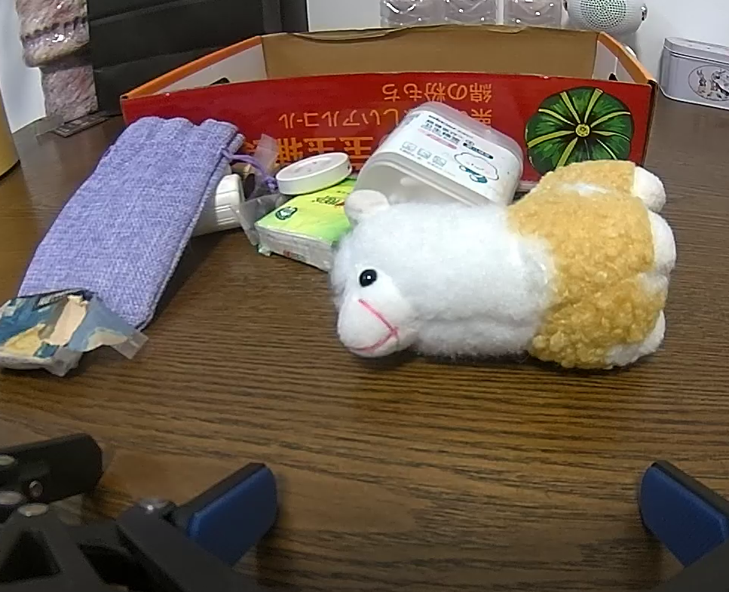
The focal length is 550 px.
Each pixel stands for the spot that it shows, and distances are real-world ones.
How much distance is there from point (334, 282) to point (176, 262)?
9.9cm

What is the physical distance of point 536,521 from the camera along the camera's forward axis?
14.1 centimetres

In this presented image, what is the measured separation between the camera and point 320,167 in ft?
0.96

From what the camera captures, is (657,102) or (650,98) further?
(657,102)

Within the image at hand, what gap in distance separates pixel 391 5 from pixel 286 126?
331mm

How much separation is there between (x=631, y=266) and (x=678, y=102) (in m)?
0.46

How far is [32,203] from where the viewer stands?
0.42 meters

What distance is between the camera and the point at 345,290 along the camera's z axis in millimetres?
192

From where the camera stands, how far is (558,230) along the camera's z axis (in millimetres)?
164

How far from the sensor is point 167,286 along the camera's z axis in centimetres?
26.7

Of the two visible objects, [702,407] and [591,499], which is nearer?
[591,499]

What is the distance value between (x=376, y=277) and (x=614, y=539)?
0.11 meters

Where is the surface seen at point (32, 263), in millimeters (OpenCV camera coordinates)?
(-182, -21, 268)

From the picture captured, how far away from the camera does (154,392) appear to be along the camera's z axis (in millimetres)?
204

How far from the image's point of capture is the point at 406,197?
228mm

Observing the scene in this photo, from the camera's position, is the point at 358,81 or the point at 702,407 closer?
the point at 702,407

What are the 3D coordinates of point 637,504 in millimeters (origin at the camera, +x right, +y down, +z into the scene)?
(77, 60, 139)
